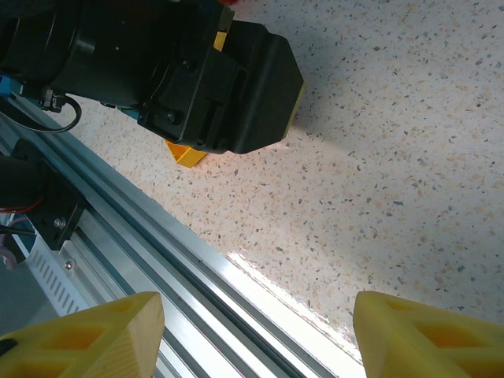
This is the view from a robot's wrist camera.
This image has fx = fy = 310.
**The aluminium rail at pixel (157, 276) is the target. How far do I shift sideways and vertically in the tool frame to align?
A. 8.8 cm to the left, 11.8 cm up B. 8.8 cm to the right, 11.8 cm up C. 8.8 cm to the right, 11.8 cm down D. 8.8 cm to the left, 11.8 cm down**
D.

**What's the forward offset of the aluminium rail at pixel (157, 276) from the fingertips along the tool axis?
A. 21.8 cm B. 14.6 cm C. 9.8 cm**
B.

